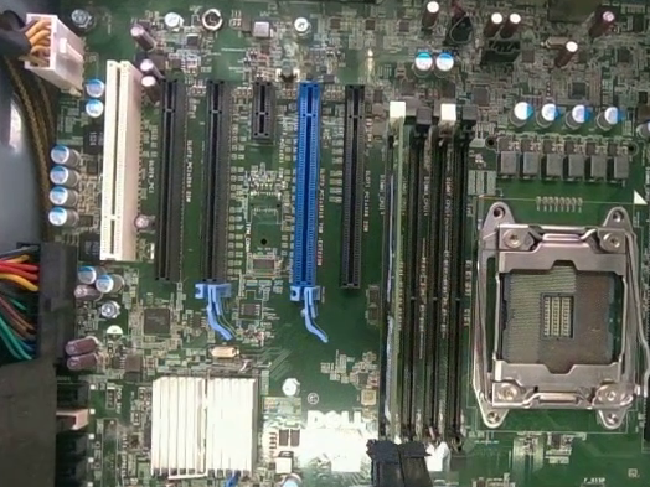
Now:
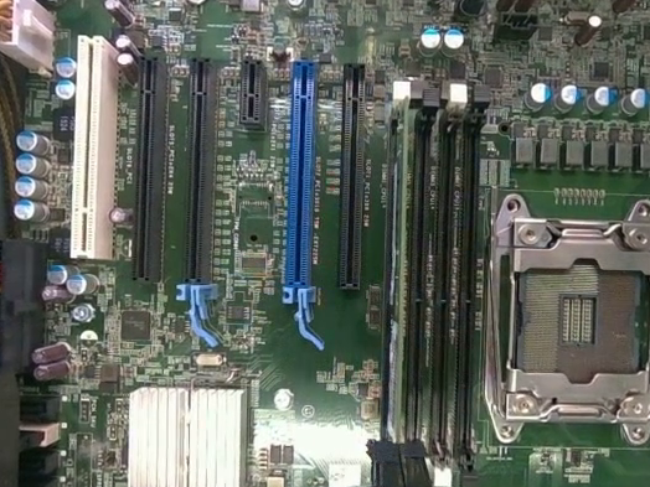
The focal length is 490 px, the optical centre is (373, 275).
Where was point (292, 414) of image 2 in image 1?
[298, 401]
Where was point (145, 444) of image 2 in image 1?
[166, 427]
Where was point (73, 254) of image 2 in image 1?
[103, 257]
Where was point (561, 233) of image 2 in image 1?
[542, 237]
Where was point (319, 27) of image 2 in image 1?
[323, 51]
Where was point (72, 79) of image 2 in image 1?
[101, 99]
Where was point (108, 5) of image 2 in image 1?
[133, 33]
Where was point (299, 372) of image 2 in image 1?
[305, 363]
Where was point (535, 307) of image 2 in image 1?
[518, 305]
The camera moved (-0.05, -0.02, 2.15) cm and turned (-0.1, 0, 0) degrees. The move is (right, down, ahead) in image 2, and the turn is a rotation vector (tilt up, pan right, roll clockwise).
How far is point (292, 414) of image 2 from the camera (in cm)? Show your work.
Same point in image 1: (298, 401)
Lens distortion: small
Corrected for the turn = (298, 401) rotated by (0.1, 0, 0) degrees = (298, 400)
Shift in y = 400 - 414 = -14 px
Pixels from centre = 400 - 275 = 125 px
Depth = (focal length * move down - pixels from centre * move ahead) / shift = (490 * (-0.02) - 125 * 2.15) / (-14) = (-9.8 - 268.75) / (-14) = -278.55 / (-14) = 19.9 cm
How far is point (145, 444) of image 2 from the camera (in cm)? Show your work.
Same point in image 1: (166, 427)
Lens distortion: small
Corrected for the turn = (166, 427) rotated by (0.1, 0, 0) degrees = (166, 426)
Shift in x = 166 - 145 = 21 px
Pixels from centre = 166 - 373 = -207 px
Depth = (focal length * move right - pixels from centre * move ahead) / shift = (490 * (-0.05) - (-207) * 2.15) / 21 = (-24.5 - (-445.05)) / 21 = 420.55 / 21 = 20.0 cm
